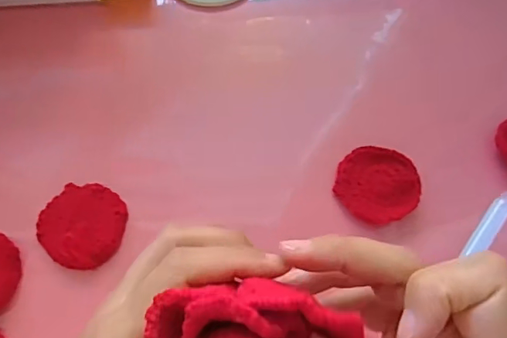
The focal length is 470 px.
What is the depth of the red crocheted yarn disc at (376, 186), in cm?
29.8
